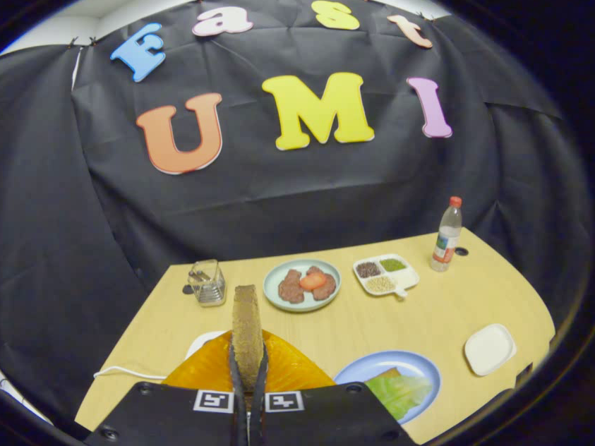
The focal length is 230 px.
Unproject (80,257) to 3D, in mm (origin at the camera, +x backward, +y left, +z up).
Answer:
(-511, 748, -132)

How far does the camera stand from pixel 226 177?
0.738 meters

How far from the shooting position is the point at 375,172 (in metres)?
0.784

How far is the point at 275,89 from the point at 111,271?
0.989 metres

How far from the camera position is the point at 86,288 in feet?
1.670

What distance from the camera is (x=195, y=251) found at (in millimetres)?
822

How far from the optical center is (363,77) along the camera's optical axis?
0.631 meters

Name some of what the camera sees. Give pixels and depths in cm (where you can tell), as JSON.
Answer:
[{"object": "orange toaster", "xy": [286, 372], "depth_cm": 8.3}, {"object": "bread slice", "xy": [247, 325]}, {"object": "leafy greens", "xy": [398, 390]}]

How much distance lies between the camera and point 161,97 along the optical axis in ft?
1.910

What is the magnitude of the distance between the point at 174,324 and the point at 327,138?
2.610ft

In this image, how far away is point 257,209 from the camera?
792mm

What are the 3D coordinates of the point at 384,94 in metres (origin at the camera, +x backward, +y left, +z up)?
(-0.662, -0.348, 0.537)

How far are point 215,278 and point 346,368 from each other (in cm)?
38.2

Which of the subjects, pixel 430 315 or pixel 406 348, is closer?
pixel 406 348

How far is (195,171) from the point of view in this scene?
713 mm

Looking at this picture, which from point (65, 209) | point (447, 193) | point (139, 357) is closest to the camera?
point (139, 357)

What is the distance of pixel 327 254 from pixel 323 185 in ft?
0.892

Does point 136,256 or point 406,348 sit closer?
point 406,348
